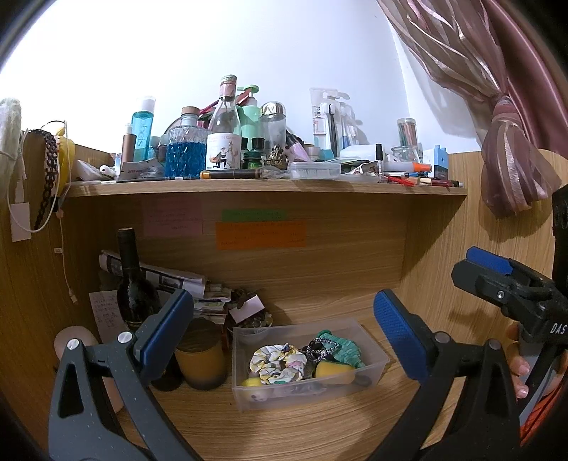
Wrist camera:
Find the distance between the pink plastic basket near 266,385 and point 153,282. I don't see any pink plastic basket in this image.
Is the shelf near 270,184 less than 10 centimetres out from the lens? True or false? false
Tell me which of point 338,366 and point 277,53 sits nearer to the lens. Point 338,366 is closest.
